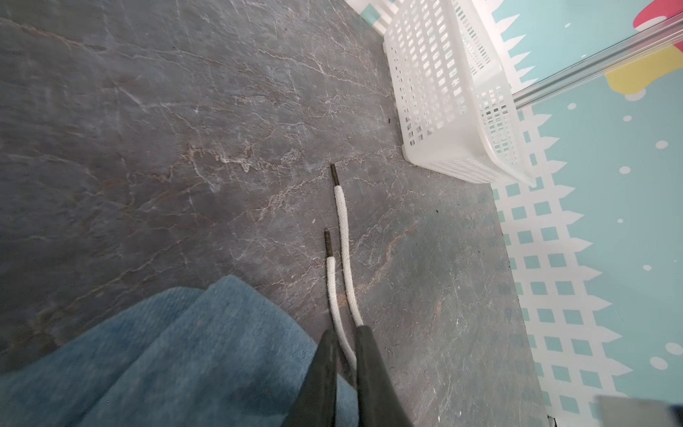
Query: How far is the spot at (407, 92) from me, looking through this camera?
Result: 30.2 centimeters
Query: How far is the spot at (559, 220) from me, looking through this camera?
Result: 52.2 centimeters
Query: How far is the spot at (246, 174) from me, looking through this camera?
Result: 15.5 centimeters
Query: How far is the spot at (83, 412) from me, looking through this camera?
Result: 7.8 centimeters
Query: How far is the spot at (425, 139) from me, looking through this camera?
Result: 28.1 centimeters
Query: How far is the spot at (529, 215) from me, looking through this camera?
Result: 55.8 centimeters
